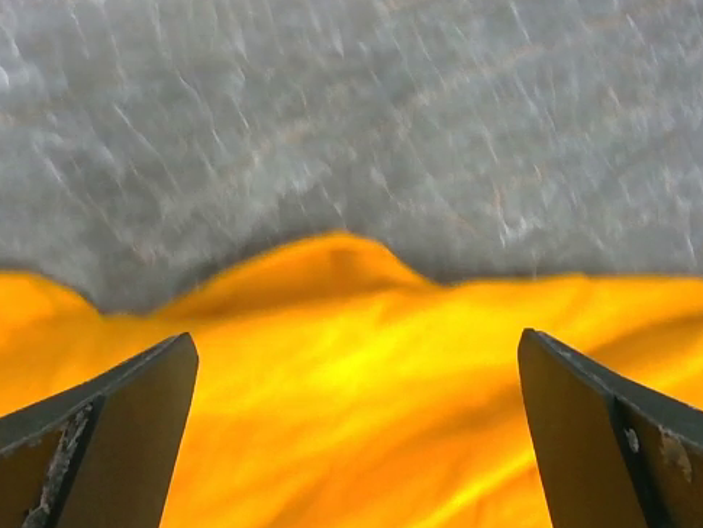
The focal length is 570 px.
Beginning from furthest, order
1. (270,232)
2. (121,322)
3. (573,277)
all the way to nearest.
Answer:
(573,277)
(270,232)
(121,322)

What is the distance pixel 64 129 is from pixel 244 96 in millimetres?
76

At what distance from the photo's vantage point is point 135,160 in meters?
0.242

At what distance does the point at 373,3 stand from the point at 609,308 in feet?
0.684

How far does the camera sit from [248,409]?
247mm

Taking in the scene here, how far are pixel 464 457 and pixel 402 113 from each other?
172 millimetres

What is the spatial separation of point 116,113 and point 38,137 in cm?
3.1

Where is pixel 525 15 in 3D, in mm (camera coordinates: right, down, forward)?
(97, -139, 316)

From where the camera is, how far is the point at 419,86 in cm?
29.3

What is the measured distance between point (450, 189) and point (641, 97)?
0.154m

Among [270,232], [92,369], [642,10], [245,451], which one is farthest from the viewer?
[642,10]

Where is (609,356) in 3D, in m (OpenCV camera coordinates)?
(0.146, 0.052, 0.317)

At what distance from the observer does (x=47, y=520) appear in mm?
80

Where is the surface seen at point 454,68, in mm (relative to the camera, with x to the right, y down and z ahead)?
(54, -103, 300)

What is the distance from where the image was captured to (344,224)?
11.04 inches

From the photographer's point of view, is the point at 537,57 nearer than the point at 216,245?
No

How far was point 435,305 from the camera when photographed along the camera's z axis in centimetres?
26.2

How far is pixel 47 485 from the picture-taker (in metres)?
0.080

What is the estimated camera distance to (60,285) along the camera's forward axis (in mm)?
233

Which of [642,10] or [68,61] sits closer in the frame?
[68,61]

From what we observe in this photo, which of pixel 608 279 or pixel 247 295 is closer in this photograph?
pixel 247 295

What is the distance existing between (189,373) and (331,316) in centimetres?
10.4

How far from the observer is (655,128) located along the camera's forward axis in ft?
1.185
